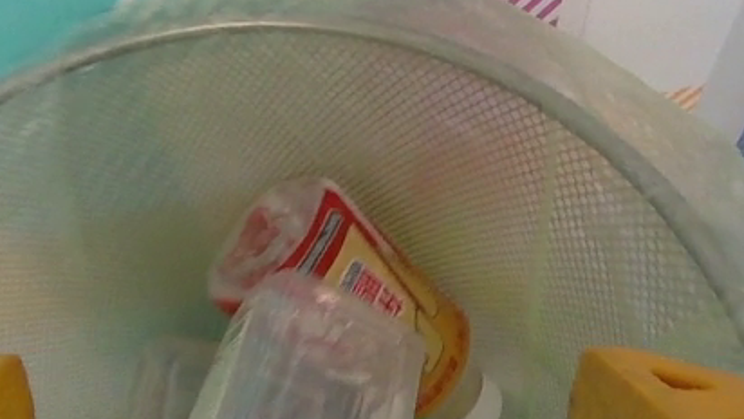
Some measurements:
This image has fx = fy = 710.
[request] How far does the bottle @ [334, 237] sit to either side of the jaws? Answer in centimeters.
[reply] right 1.5 cm
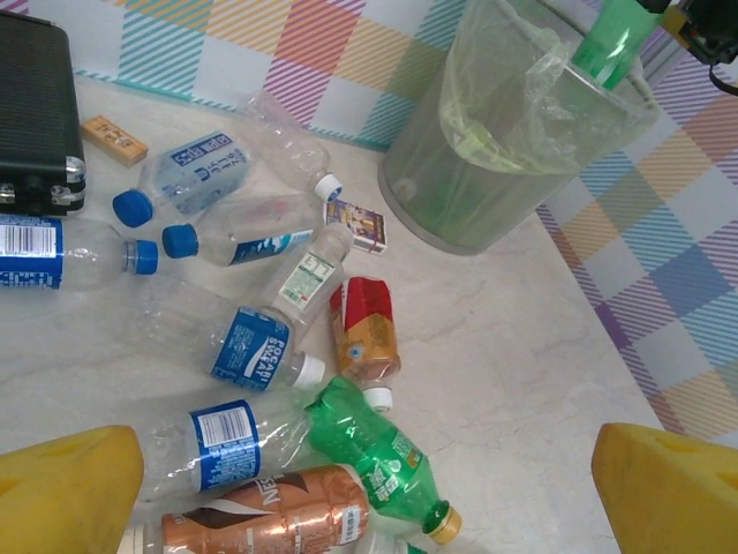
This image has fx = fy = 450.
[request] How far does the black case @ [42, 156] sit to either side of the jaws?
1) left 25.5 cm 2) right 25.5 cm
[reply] 1) left 25.5 cm
